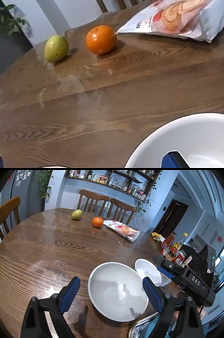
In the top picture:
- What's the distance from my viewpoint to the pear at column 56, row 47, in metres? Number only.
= 0.518
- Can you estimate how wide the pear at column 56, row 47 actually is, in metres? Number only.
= 0.058
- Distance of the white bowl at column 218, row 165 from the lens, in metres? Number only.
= 0.174
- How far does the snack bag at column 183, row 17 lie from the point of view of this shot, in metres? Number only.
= 0.315
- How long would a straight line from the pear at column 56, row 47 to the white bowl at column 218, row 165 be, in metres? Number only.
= 0.420
